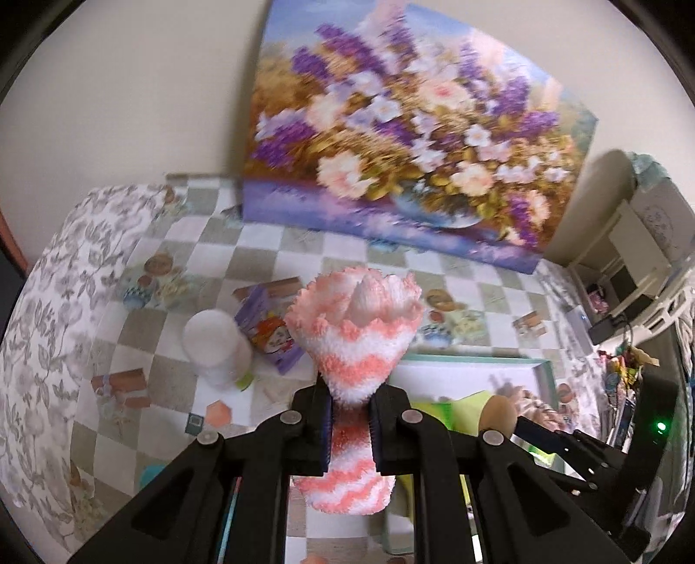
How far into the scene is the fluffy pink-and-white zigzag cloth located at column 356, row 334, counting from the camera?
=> 8.8 centimeters.
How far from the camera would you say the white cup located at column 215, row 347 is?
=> 18.7 centimeters.
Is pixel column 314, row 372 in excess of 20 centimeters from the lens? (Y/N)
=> Y.
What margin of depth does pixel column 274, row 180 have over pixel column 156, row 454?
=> 15.9 centimeters.
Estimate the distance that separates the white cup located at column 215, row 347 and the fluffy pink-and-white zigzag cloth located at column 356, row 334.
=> 14.6 centimeters.
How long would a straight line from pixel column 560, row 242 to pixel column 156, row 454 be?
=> 89.6 centimeters.
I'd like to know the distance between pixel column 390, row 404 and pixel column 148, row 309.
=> 34.1 centimeters.
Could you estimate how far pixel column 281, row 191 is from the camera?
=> 36.8 centimeters.
